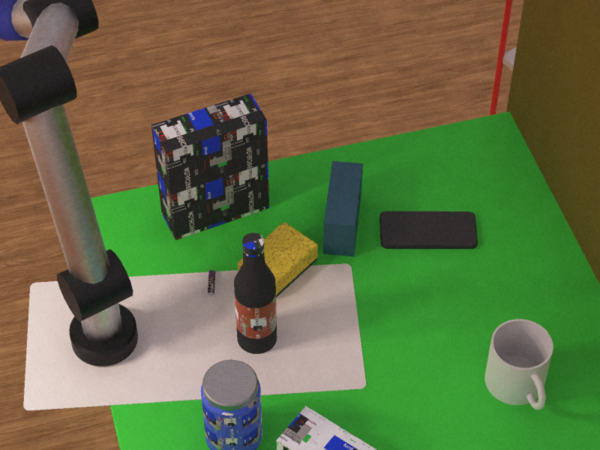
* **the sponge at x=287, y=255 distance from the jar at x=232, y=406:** 0.36 meters
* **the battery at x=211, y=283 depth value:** 2.20 meters
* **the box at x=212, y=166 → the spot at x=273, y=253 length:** 0.16 meters
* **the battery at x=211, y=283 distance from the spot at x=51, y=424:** 0.88 meters
